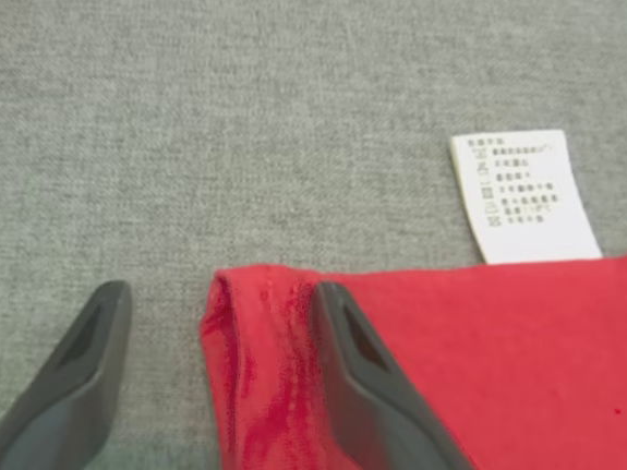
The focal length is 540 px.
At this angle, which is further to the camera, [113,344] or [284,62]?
[284,62]

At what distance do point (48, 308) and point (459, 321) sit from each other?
0.08 metres

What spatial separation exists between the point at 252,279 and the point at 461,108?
0.07 metres

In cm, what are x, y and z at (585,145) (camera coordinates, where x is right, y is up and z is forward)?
(6.2, 2.0, 13.9)

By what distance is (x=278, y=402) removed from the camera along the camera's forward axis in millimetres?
94

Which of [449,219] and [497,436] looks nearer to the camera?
[497,436]

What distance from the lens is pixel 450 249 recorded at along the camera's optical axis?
11.9 cm

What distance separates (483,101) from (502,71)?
1.2 centimetres

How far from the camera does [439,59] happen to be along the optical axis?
0.467 ft

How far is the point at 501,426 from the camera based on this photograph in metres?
0.10

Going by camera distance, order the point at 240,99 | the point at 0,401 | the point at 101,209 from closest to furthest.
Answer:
the point at 0,401 → the point at 101,209 → the point at 240,99

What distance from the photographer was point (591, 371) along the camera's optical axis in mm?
111

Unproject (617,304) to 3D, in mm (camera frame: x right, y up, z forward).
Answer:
(60, -14, 119)

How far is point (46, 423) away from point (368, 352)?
0.05 meters

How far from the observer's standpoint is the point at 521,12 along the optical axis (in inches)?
6.11

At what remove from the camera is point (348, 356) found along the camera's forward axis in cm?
8.8

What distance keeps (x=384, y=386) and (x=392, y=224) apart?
0.148 feet

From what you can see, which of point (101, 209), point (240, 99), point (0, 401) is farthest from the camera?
point (240, 99)

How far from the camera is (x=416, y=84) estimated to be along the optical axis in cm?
13.7

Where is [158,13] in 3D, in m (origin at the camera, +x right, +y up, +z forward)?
(-0.038, 0.055, 0.130)

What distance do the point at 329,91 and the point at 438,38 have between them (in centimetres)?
3.4

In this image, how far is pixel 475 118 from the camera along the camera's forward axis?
0.14 meters

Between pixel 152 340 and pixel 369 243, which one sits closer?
pixel 152 340
